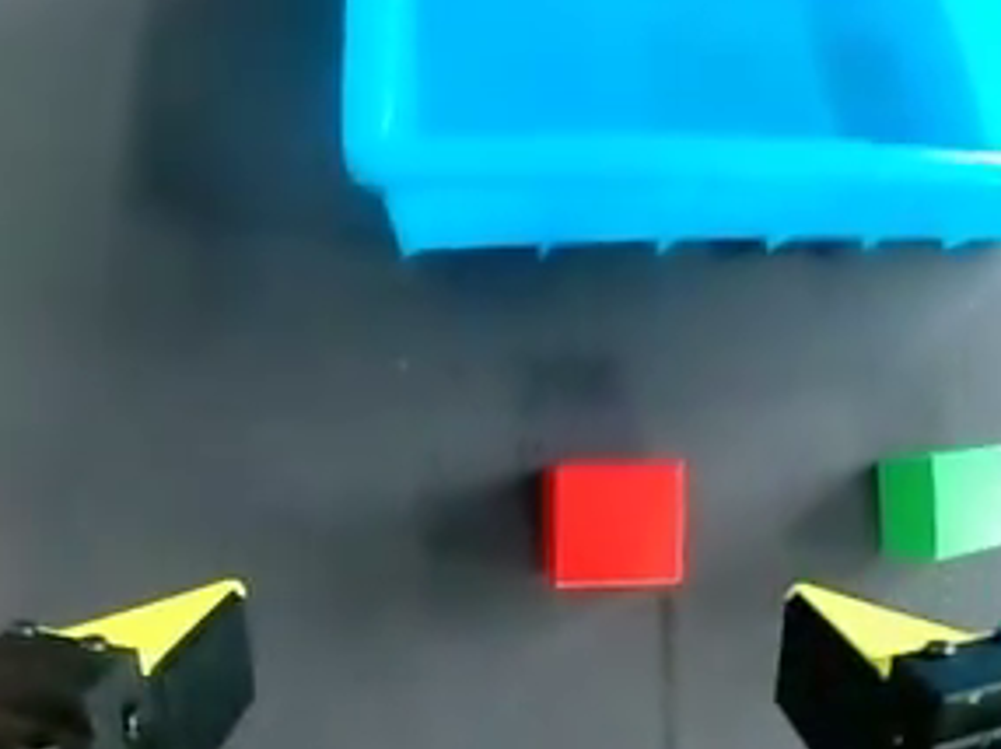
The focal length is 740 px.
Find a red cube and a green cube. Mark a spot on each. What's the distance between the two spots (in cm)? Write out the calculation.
Red cube: at (607, 512), depth ≈ 16.6 cm
Green cube: at (943, 502), depth ≈ 16.8 cm
Difference across the image ≈ 9.3 cm
Depth difference = 16.8 − 16.6 = 0.2 cm
Total distance = √(difference across the image² + depth difference²) = √(9.3² + 0.2²) = 9.3 cm
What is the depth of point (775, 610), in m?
0.19
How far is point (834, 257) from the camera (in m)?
0.21
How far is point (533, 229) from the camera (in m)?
0.19
